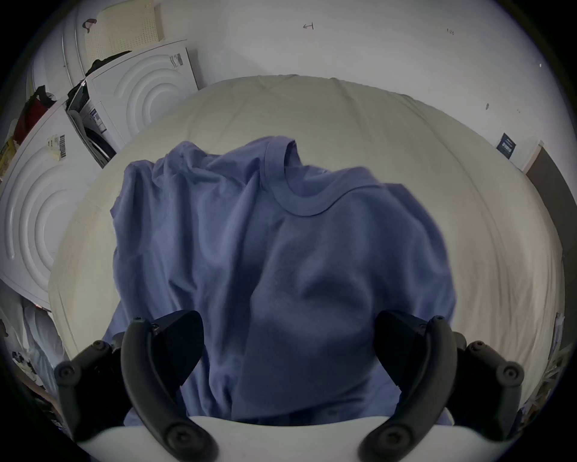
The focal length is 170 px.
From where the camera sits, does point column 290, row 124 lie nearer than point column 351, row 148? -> no
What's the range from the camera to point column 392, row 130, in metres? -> 0.241 m
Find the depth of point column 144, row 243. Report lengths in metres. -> 0.131 m
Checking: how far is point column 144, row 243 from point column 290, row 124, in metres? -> 0.262 m
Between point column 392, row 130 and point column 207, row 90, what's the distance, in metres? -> 0.698 m
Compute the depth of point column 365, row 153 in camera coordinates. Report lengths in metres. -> 0.199 m
